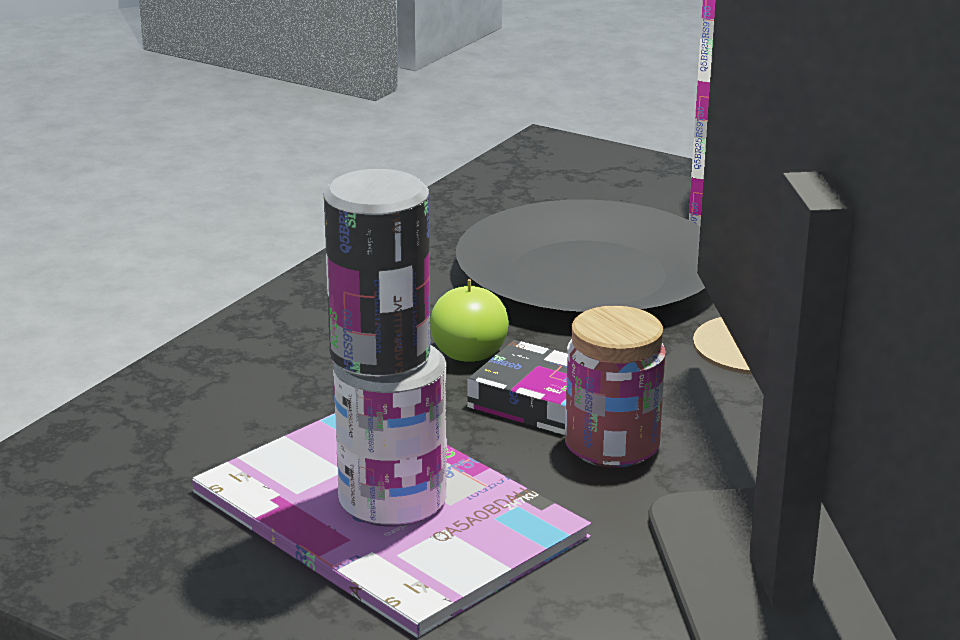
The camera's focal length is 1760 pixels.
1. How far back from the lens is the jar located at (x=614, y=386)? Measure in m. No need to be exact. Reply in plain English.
Depth: 1.2 metres.
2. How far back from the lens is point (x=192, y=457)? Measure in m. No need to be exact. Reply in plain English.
Depth: 1.3 metres.
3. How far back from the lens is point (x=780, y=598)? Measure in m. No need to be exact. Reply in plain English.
Depth: 1.1 metres.
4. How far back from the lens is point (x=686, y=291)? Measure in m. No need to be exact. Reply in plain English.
Depth: 1.5 metres.
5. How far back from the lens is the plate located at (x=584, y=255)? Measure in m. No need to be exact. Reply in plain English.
Depth: 1.6 metres.
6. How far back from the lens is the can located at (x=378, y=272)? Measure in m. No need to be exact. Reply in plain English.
Depth: 1.1 metres.
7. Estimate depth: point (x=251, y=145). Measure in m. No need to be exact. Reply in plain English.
It's roughly 3.7 metres from the lens.
